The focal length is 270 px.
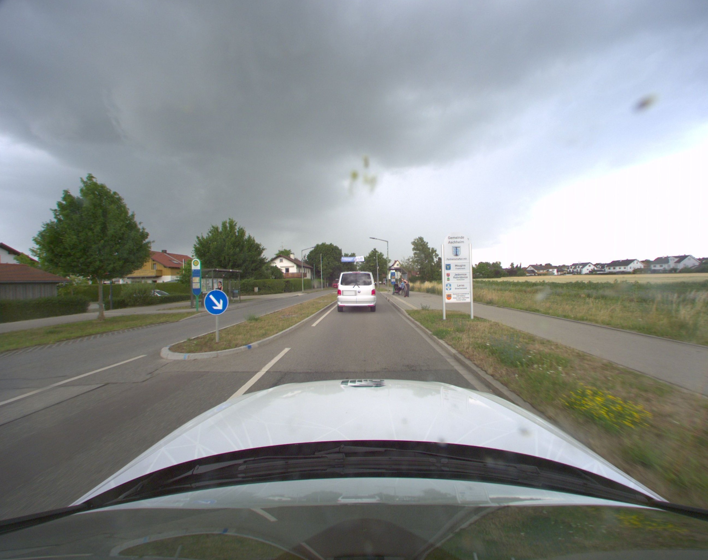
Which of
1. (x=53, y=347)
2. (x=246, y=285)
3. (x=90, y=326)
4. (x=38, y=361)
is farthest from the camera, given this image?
(x=246, y=285)

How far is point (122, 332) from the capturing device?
9691mm

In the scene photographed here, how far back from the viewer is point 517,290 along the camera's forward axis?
27774mm

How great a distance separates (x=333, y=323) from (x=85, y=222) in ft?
41.8

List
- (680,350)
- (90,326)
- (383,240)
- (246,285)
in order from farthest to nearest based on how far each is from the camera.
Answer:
(246,285)
(383,240)
(90,326)
(680,350)

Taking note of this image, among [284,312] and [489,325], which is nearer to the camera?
[489,325]

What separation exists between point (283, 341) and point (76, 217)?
12142 mm

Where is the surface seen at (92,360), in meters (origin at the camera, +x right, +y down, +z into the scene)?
(-5.45, 1.66, 5.67)

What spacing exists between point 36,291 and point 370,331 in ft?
70.8

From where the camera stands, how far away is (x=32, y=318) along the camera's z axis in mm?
15067

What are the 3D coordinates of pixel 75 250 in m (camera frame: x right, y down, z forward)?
(-11.91, -1.24, 11.63)

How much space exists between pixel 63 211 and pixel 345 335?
1400 centimetres

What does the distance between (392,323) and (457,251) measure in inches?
130

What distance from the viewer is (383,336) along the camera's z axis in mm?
7113

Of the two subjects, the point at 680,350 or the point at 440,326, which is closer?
the point at 680,350

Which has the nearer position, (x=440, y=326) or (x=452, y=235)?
(x=440, y=326)

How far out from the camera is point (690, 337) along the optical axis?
5763 mm

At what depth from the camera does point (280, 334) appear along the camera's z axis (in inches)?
288

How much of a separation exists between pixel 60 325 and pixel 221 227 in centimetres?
1224

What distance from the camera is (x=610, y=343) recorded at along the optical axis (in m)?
5.55

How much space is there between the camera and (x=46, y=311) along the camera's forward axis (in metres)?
15.5

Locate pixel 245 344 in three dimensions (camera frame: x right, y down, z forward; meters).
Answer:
(-2.48, 1.45, 6.15)

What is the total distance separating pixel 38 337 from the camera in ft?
34.1
